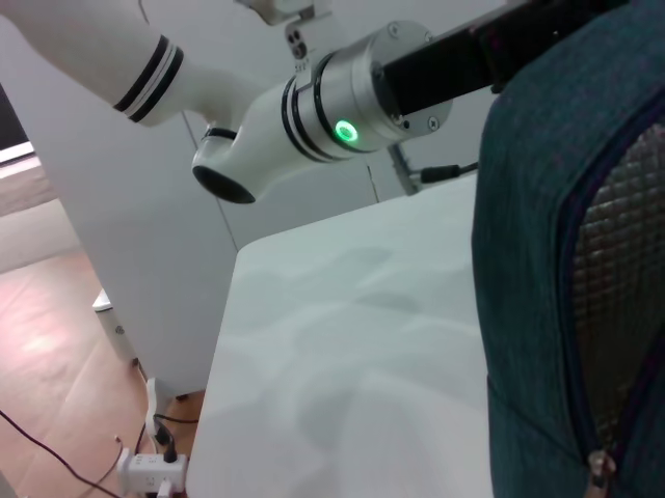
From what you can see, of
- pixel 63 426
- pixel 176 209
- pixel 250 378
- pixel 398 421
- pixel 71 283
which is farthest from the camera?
pixel 71 283

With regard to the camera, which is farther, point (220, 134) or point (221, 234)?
point (221, 234)

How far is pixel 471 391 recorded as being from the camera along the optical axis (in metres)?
0.374

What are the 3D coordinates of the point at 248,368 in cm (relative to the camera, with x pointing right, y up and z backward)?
(-6.6, -8.6, -45.9)

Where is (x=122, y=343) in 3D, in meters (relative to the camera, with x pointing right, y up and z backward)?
(-0.764, -0.327, -2.226)

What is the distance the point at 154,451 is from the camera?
176.4cm

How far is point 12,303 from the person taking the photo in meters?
3.189

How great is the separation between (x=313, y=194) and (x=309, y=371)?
42.28 inches

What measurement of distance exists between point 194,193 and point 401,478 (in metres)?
1.307

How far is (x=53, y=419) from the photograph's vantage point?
2.073 metres

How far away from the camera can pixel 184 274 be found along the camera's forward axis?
1658mm

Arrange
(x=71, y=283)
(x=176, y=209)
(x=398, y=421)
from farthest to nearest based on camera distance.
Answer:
(x=71, y=283), (x=176, y=209), (x=398, y=421)

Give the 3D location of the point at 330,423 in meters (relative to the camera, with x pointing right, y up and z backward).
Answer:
(-0.005, -0.104, -0.377)

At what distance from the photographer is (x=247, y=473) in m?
0.356

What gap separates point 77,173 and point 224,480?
1.372 metres

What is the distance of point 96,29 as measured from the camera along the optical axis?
369mm

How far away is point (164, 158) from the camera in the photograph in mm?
1508

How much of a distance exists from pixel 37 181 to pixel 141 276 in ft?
13.122

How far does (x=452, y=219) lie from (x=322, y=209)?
2.909ft

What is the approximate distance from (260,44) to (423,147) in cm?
37.2

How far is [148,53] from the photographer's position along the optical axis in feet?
1.254

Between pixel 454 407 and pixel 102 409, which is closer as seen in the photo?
pixel 454 407

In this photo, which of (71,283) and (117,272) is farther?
(71,283)
